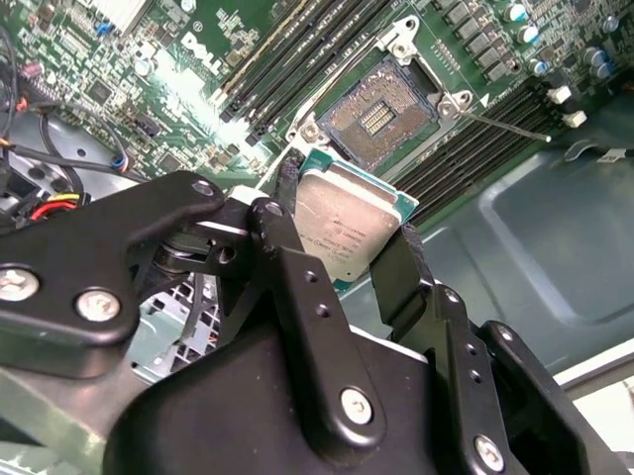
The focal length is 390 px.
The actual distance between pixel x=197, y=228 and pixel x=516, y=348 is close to 9.2 centimetres.
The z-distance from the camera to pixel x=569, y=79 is 23.4 centimetres.
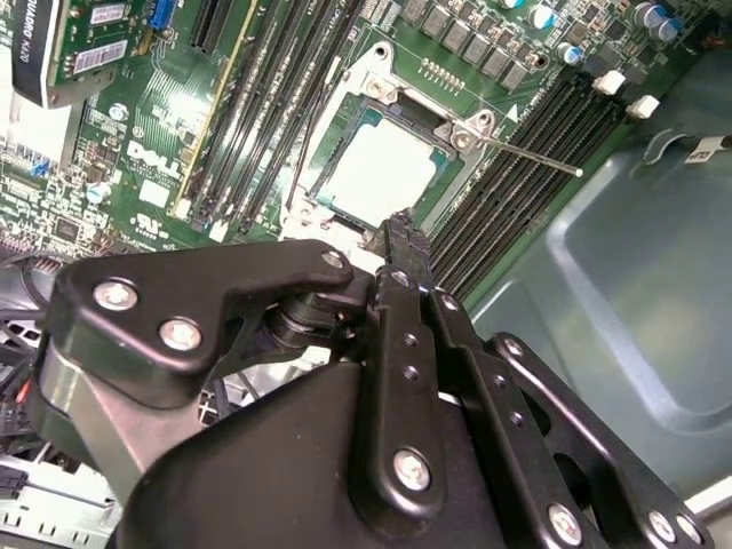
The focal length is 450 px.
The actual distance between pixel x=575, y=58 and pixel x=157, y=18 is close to 17.0 centimetres.
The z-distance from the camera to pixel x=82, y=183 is 22.8 centimetres.
